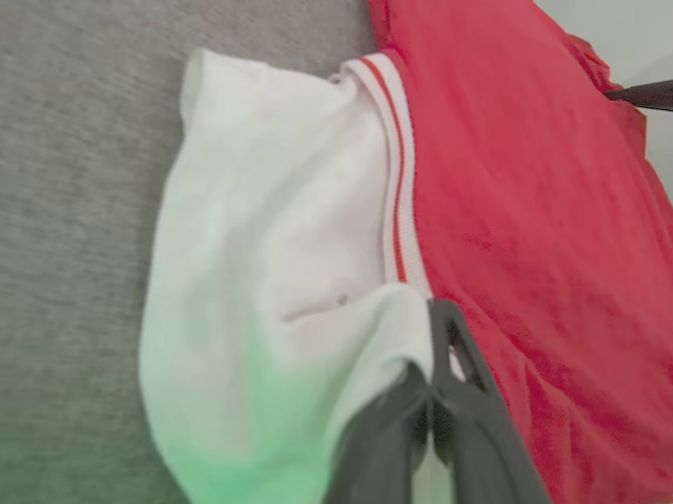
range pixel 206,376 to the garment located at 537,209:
147 mm
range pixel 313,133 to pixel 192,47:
37 mm
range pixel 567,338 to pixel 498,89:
106 mm
